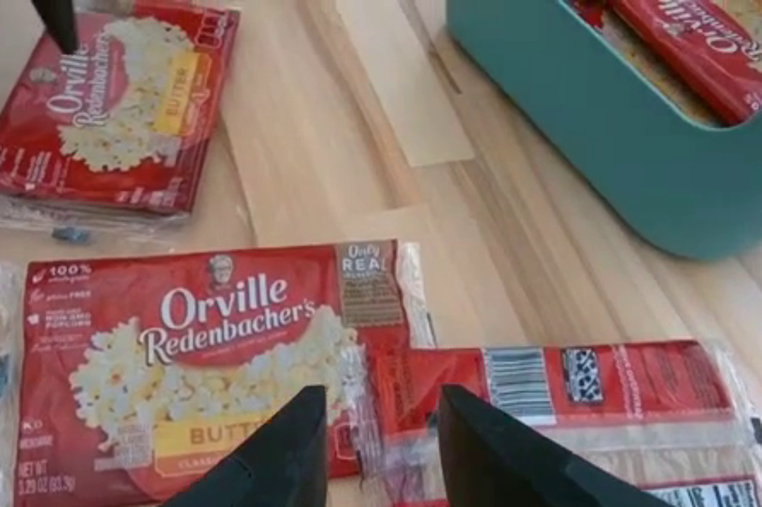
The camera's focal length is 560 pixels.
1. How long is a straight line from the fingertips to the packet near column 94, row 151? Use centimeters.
22.9 centimeters
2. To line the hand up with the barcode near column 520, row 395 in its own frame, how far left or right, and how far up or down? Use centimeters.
right 6.6 centimeters, then down 5.8 centimeters
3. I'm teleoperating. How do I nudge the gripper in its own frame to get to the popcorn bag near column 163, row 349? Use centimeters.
left 8.0 centimeters, then down 3.8 centimeters, then forward 10.9 centimeters
